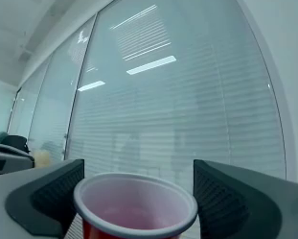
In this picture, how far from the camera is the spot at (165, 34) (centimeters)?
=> Looks like 62.6 cm.
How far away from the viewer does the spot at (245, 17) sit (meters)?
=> About 0.412 m from the camera.
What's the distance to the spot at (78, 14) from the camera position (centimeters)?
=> Roughly 151.4 cm from the viewpoint.
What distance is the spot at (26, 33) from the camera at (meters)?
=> It's roughly 2.354 m from the lens.
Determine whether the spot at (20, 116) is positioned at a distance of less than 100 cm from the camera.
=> Nope
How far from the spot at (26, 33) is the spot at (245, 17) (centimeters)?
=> 411.8 cm or so.
